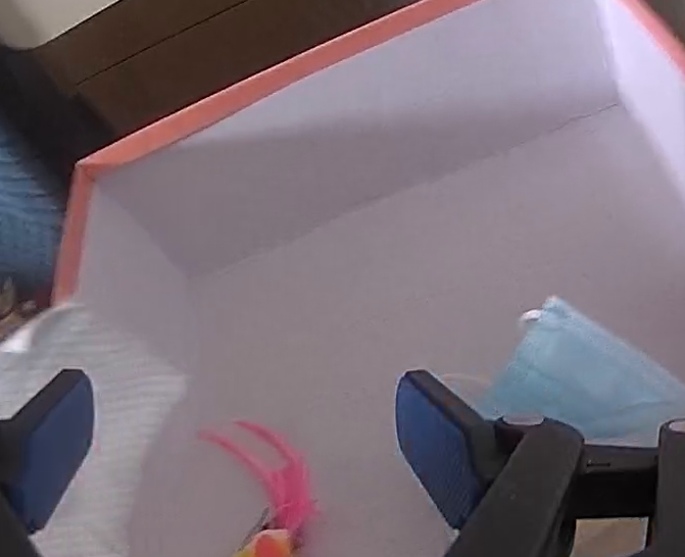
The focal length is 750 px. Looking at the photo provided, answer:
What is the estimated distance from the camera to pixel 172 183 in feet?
1.388

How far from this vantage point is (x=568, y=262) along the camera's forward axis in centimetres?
38.3

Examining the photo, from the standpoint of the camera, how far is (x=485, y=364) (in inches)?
14.69

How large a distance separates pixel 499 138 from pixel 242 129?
0.489ft

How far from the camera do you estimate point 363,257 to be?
0.443 metres

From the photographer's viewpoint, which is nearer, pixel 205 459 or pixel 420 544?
pixel 420 544

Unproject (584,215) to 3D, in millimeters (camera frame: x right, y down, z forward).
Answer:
(131, -31, 393)

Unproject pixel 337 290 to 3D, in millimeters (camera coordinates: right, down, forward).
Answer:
(-3, 7, 437)

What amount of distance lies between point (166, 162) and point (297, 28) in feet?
1.902

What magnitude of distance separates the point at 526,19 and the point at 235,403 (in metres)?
0.262

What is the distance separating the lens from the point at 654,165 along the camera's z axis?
38.9 centimetres

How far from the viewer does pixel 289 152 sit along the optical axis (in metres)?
0.422

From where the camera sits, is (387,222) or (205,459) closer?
(205,459)

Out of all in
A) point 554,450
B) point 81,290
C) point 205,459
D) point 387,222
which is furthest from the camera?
point 387,222

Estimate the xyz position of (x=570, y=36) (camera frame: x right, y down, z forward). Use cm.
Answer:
(12.5, -12.7, 38.2)

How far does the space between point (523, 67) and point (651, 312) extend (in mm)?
149

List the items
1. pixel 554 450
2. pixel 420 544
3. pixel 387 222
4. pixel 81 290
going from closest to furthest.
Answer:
pixel 554 450 < pixel 420 544 < pixel 81 290 < pixel 387 222

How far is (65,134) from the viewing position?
42.3cm

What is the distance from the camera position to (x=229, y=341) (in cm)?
44.8

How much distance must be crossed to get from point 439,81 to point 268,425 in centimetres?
20.6

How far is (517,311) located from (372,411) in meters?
0.089

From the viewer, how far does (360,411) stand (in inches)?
15.25

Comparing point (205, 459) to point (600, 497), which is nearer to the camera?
point (600, 497)
